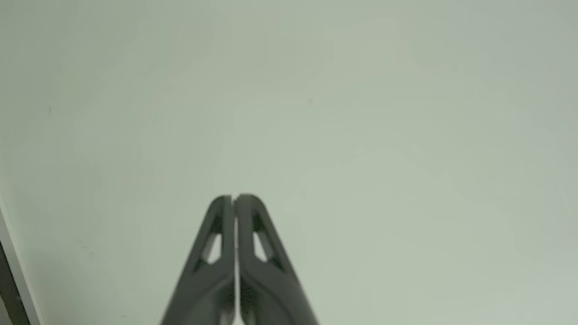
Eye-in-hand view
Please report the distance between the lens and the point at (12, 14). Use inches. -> Somewhere near 21.7 inches.
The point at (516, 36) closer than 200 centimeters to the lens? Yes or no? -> yes
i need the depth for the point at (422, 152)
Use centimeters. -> 73.7 centimeters or so.
